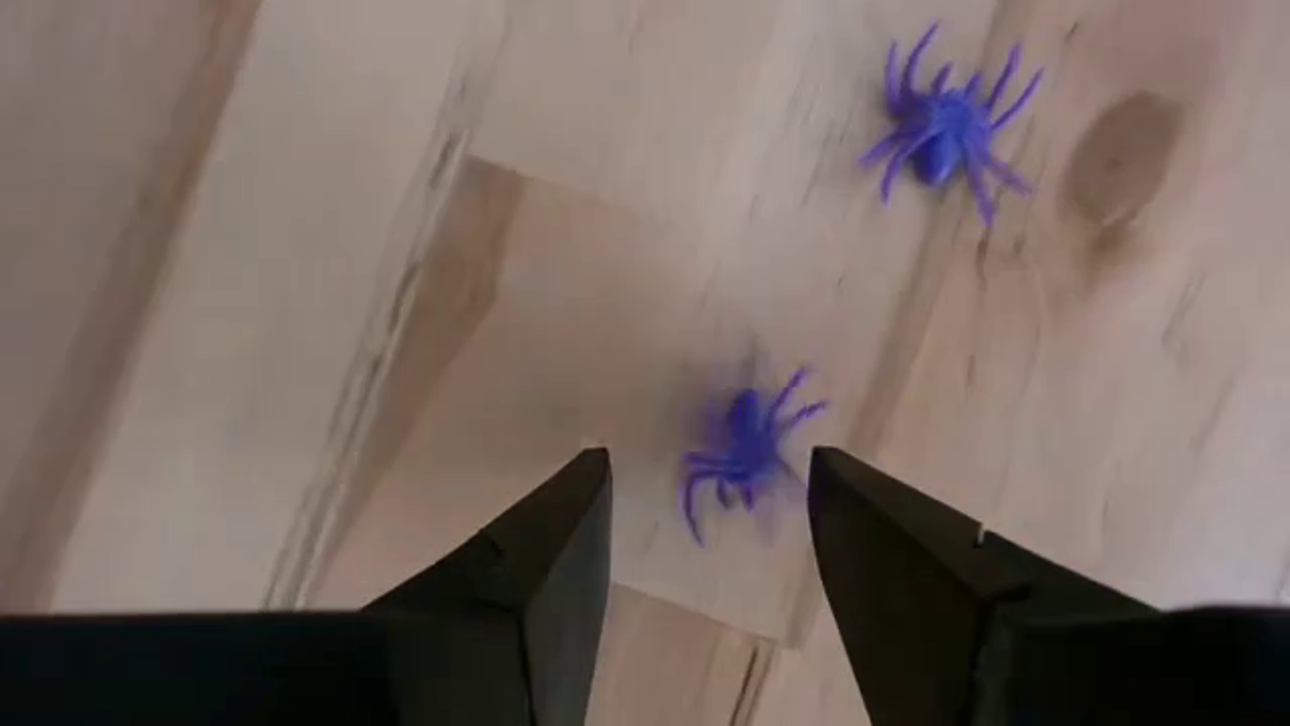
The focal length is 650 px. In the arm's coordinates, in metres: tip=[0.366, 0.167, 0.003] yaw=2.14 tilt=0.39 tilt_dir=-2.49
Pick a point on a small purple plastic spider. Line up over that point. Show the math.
Small purple plastic spider: at (740, 462)
Where the gripper would land: (718, 468)
Error right in the image ≈ 0.004 m
Error up in the image ≈ 0.001 m
Image right, in the arm's axes = (cos(yaw), sin(yaw)) = (cos(2.14), sin(2.14)) = (-0.539, 0.842)
Image up, in the arm's axes = (-sin(yaw), cos(yaw)) = (-0.842, -0.539)
Move = error right · image right + error up · image up = 0.004 · (-0.539, 0.842) + 0.001 · (-0.842, -0.539) = (-0.003, 0.003) m
New position = tip + move = (0.366, 0.167) + (-0.003, 0.003) = (0.363, 0.170) m
Distance to move = √((-0.003)² + 0.003²) = 0.004 m
Already lined up (within 0.02 m)? 0.004 < 0.02, so yes
